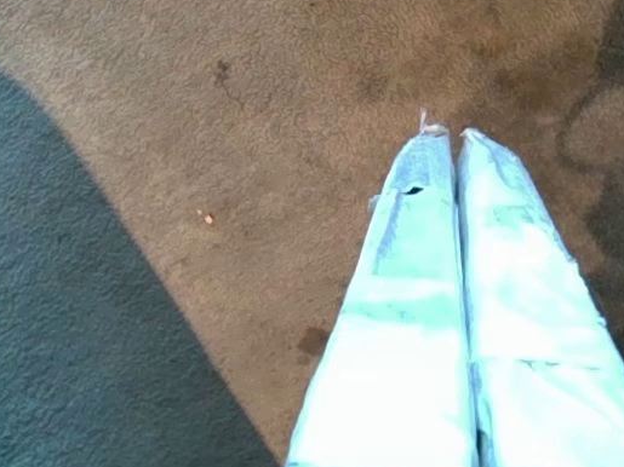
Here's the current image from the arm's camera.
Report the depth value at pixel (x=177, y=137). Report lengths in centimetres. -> approximately 50.7 cm
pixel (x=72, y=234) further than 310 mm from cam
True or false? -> true
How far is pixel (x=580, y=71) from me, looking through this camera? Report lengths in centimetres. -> approximately 46.7 cm
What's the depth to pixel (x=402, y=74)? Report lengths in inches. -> approximately 18.9 in
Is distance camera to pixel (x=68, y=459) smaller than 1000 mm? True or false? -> true
